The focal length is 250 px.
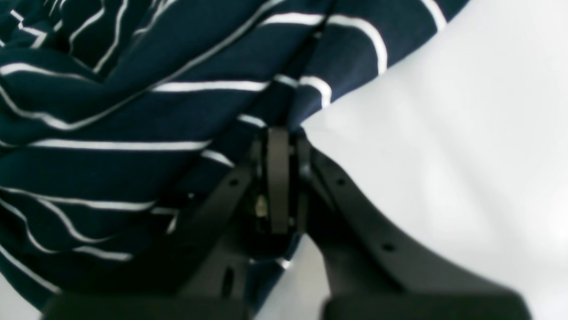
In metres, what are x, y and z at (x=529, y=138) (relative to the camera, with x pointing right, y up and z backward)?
(0.094, 0.008, -0.094)

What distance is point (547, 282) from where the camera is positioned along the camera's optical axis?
3.50 inches

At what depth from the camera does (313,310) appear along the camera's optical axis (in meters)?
0.11

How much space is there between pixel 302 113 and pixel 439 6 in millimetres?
73

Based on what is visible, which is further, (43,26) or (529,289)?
(43,26)

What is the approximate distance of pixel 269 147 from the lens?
95mm

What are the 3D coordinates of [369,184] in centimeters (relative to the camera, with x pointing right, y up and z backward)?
(3.8, -1.1, -11.2)

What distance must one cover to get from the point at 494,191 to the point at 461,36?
6.6 centimetres

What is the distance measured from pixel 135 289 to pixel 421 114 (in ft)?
0.38

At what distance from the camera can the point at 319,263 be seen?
114mm

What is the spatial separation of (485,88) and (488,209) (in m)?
0.05

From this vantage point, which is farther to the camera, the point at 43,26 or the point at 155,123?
the point at 43,26

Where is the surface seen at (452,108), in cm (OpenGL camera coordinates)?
(7.1, 2.2, -10.4)

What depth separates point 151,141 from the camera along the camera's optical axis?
0.353 ft

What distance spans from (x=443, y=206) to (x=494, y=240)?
0.069 feet

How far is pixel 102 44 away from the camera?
0.572 ft

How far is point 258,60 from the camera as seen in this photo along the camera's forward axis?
106mm

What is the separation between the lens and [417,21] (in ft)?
0.34

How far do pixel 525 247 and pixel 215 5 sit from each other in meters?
0.15

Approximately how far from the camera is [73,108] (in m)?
0.10
